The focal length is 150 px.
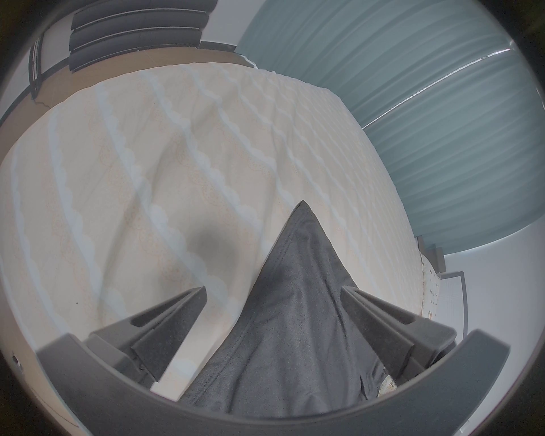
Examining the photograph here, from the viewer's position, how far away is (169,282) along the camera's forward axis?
105 mm

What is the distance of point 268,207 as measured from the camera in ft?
0.60

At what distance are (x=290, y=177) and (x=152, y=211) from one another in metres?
0.19

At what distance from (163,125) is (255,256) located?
0.631 ft

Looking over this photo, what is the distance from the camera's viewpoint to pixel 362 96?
2.908 ft

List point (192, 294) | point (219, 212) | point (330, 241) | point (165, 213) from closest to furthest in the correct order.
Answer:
point (192, 294) → point (165, 213) → point (219, 212) → point (330, 241)

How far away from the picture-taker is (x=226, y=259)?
13.9cm

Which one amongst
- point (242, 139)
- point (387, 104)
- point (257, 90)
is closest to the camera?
point (242, 139)

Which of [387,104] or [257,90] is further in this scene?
[387,104]

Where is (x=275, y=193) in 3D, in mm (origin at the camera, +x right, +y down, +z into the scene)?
(5, -34, 199)

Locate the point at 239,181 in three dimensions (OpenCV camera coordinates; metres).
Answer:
(-0.039, -0.045, 0.175)

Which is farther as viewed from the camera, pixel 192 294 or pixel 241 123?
pixel 241 123

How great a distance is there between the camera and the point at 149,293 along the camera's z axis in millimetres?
93

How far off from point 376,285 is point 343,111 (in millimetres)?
878

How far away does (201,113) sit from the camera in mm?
169

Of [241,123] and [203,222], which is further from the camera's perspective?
[241,123]

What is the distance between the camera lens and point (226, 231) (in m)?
0.15

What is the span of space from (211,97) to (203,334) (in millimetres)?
311

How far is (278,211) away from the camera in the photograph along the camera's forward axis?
19.4 centimetres

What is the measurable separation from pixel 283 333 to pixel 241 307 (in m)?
0.06

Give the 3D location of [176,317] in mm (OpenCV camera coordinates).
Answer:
(-48, 50, 57)

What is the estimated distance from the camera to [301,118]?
32.5 centimetres

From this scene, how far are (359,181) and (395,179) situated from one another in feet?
3.81
